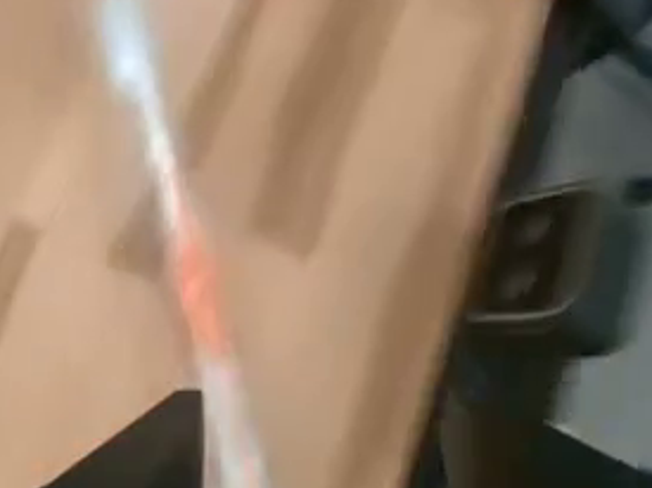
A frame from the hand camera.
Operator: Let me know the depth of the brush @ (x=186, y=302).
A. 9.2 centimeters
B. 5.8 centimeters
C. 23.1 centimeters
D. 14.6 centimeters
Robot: C.
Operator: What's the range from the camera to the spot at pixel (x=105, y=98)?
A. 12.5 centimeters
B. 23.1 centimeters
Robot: B.
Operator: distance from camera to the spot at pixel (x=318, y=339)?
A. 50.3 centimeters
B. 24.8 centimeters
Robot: B.
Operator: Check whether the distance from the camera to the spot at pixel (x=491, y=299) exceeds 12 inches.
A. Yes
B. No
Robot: B.
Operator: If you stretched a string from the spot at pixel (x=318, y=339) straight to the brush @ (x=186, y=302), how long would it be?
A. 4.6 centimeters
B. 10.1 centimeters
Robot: A.
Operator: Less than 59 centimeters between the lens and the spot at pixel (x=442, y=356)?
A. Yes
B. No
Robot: A.
